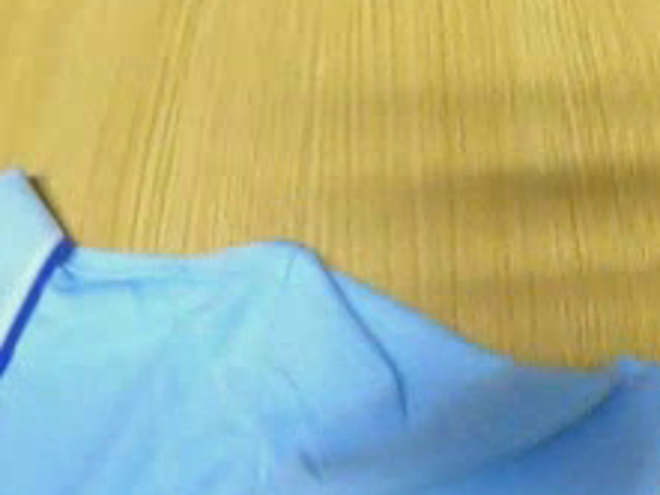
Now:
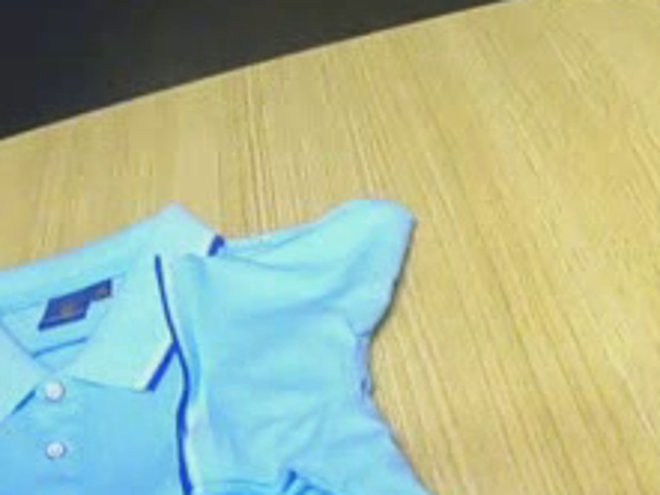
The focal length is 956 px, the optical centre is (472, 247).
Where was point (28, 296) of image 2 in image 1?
out of view
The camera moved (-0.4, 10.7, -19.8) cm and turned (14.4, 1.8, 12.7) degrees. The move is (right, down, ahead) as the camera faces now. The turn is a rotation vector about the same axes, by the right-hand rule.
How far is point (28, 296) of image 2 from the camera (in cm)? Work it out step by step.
Same point in image 1: out of view, so can't triangulate
Depth by eye: about 47.2 cm
